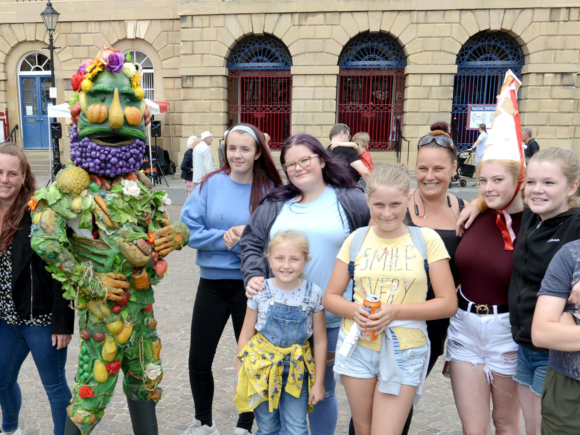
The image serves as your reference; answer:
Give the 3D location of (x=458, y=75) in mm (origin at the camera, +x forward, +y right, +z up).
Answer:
(15618, 4413, 3810)

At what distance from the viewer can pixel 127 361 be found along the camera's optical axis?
9.00 feet

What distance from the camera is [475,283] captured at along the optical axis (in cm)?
261

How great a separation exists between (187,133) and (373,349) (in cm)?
1370

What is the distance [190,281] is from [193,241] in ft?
11.8

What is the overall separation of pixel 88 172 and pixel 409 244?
4.94 ft

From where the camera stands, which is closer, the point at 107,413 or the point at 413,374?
the point at 413,374

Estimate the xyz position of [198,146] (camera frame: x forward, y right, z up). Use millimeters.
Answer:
(10171, -1723, 1325)

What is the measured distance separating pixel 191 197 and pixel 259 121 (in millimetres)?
12913

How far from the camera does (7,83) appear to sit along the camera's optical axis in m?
15.6

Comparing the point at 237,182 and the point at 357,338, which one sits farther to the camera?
the point at 237,182

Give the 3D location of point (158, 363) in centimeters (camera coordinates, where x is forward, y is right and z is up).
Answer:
(283, -69, -76)

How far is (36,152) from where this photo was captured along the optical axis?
1625cm

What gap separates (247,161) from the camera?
2969 millimetres

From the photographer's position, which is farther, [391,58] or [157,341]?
[391,58]

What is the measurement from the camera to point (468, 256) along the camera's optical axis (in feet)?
8.59

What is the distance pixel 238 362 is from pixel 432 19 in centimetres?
1367

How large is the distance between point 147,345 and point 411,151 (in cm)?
1358

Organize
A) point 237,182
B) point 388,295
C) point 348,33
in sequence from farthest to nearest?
point 348,33, point 237,182, point 388,295

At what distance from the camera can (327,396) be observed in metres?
2.80

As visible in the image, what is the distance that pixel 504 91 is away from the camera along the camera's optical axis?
2.76 meters

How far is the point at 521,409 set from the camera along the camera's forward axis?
9.11ft

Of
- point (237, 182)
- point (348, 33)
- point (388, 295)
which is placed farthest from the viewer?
point (348, 33)
